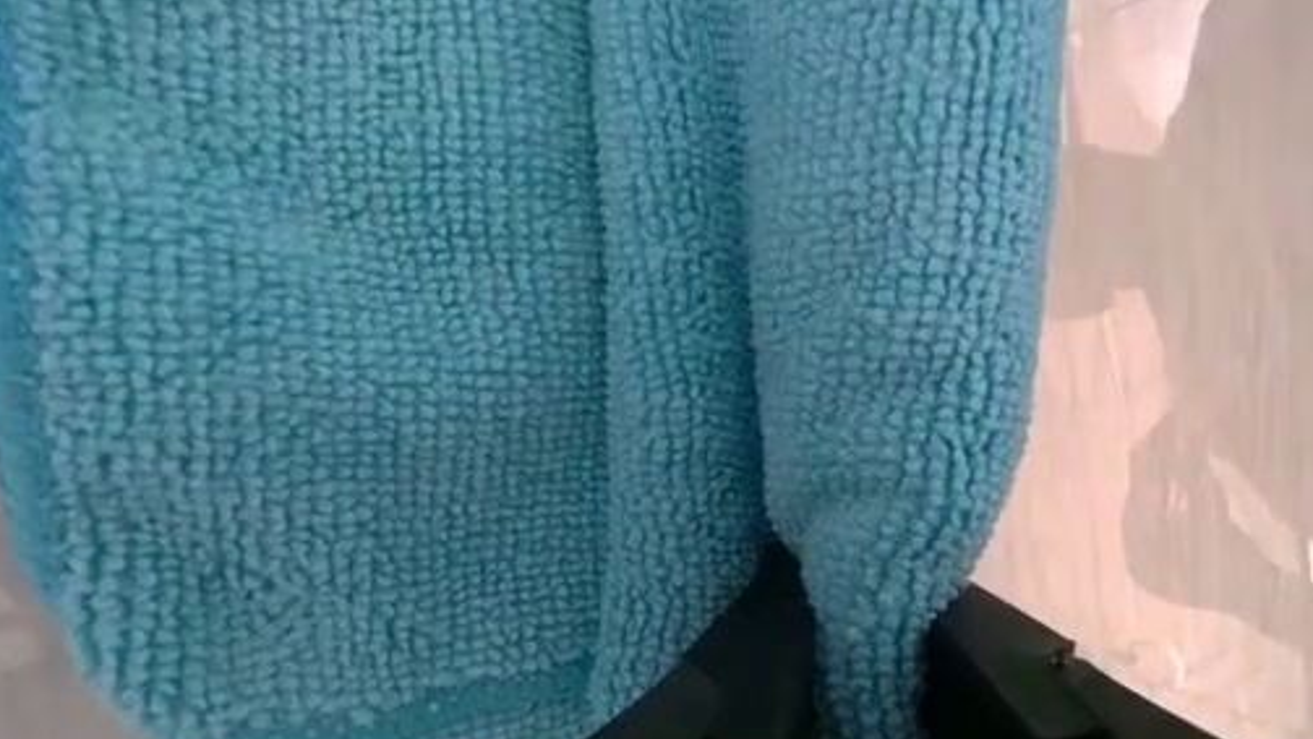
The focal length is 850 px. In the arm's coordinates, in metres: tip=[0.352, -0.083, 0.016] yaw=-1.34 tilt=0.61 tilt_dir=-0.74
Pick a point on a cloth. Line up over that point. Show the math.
Cloth: at (865, 735)
Going straight down, the gripper lands at: (772, 577)
Offset right in the picture ≈ -0.014 m (as if seen from straight overhead; perspective puts the point's pixel right of the landing spot)
Offset up in the picture ≈ -0.008 m
Picture right, in the arm's axes = (cos(yaw), sin(yaw)) = (cos(-1.34), sin(-1.34)) = (0.229, -0.973)
Picture up, in the arm's axes = (-sin(yaw), cos(yaw)) = (0.973, 0.229)
Move = offset right · picture right + offset up · picture up = -0.014 · (0.229, -0.973) + (-0.008) · (0.973, 0.229) = (-0.011, 0.012) m
Target = tip + move = (0.352, -0.083) + (-0.011, 0.012) = (0.341, -0.071) m
Length of the move = √((-0.011)² + 0.012²) = 0.016 m
Lined up already (within 0.02 m)? 0.016 < 0.02, so yes
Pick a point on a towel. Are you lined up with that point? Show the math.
Towel: at (867, 661)
Going straight down, the gripper lands at: (772, 577)
Offset right in the picture ≈ -0.015 m (as if seen from straight overhead; perspective puts the point's pixel right of the landing spot)
Offset up in the picture ≈ -0.001 m
Picture right, in the arm's axes = (cos(yaw), sin(yaw)) = (cos(-1.34), sin(-1.34)) = (0.229, -0.973)
Picture up, in the arm's axes = (-sin(yaw), cos(yaw)) = (0.973, 0.229)
Move = offset right · picture right + offset up · picture up = -0.015 · (0.229, -0.973) + (-0.001) · (0.973, 0.229) = (-0.004, 0.014) m
Target = tip + move = (0.352, -0.083) + (-0.004, 0.014) = (0.348, -0.069) m
Length of the move = √((-0.004)² + 0.014²) = 0.015 m
Lined up (within 0.02 m)? 0.015 < 0.02, so yes
